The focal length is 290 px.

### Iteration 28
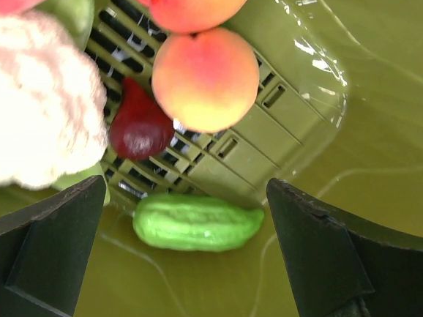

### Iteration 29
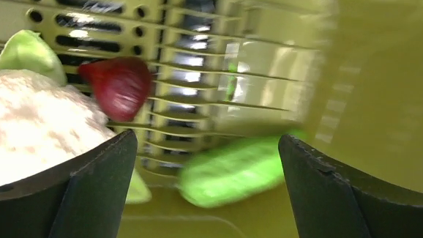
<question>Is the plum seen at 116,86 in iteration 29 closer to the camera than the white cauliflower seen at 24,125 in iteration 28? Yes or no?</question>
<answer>no</answer>
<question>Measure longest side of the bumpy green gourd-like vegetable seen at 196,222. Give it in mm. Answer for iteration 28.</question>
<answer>124 mm</answer>
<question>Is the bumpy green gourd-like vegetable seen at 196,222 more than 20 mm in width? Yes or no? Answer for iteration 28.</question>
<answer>yes</answer>
